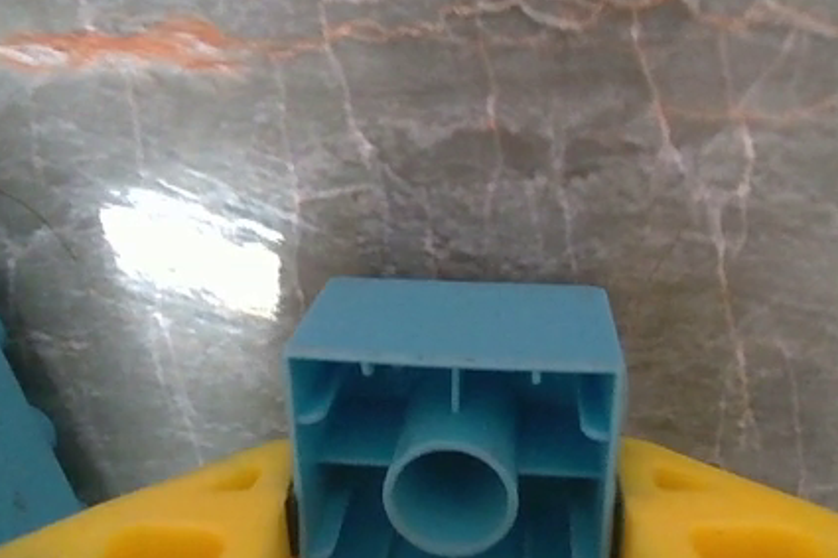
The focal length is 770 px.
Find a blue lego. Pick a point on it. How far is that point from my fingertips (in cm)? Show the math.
Where the fingertips would meet: pixel (462, 478), depth: about 9.3 cm
Blue lego: pixel (458, 407), depth: about 7.7 cm
Forward = object depth - fingertip depth = 7.7 - 9.3 = -1.6 cm
Right of the fingertips: about -0.1 cm
Down from the fingertips: about -1.3 cm
Total distance = sqrt(forward^2 + right^2 + down^2) = sqrt((-1.6)^2 + (-0.1)^2 + (-1.3)^2) = 2.1 cm
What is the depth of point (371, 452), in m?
0.080
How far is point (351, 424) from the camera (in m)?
0.082
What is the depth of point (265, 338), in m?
0.099
